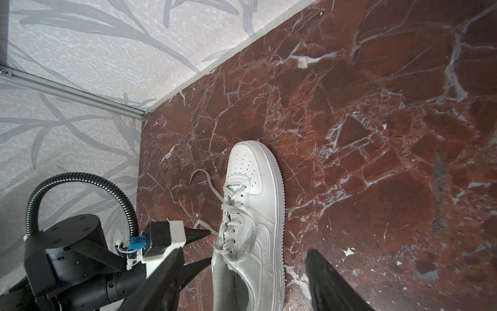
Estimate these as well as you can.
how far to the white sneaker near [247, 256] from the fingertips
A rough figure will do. 0.16 metres.
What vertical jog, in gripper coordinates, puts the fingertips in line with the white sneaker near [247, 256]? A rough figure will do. Down: 0.13 metres.
